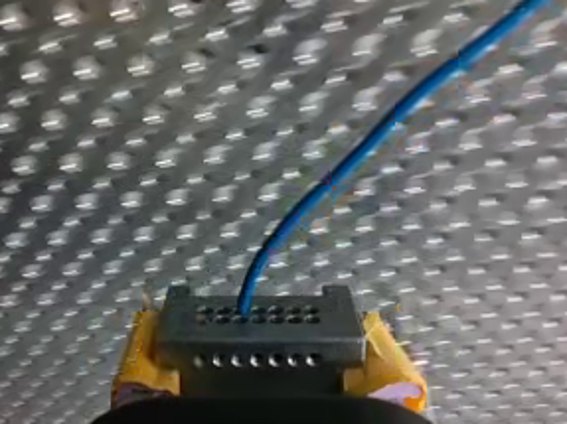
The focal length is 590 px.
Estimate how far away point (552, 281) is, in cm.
28.1
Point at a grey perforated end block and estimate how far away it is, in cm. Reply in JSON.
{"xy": [301, 334], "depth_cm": 11.7}
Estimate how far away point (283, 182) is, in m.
0.248
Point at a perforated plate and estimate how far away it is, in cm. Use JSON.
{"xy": [80, 141], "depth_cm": 23.9}
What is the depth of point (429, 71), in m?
0.213
